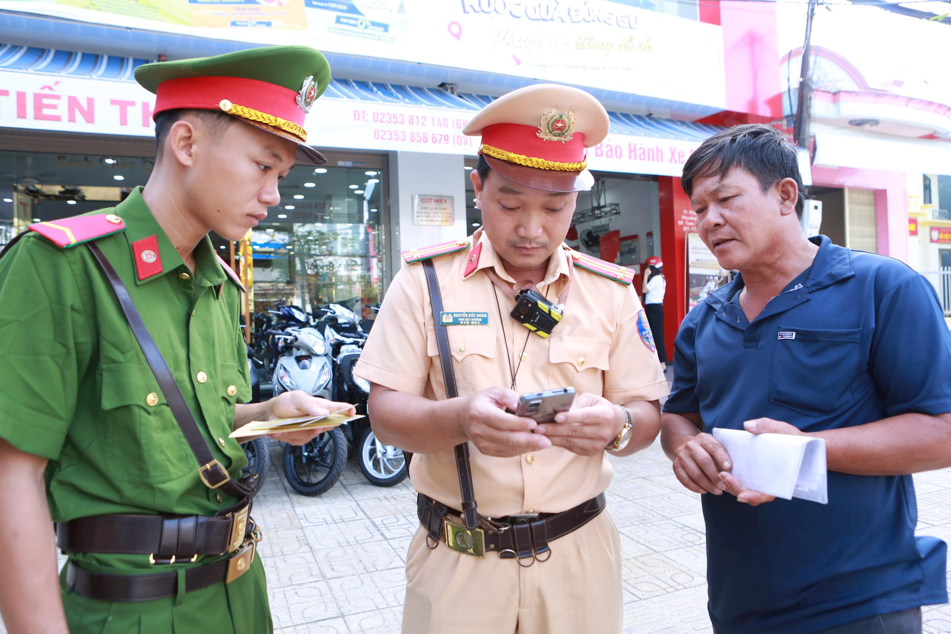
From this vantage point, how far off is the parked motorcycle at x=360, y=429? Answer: 3.82 meters
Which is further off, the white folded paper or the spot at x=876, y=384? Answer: The spot at x=876, y=384
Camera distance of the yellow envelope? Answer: 1.20 meters
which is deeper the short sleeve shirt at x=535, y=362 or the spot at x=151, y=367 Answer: The short sleeve shirt at x=535, y=362
